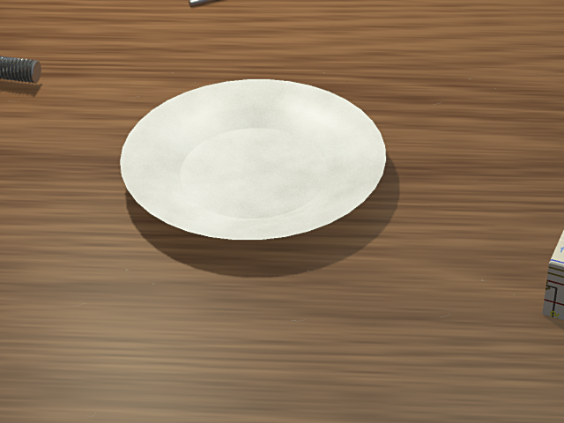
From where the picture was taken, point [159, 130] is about 87.0 centimeters away.
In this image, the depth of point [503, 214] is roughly 82.0 centimeters.
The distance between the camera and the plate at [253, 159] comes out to 86.0 centimeters.
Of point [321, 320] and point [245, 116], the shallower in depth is point [321, 320].
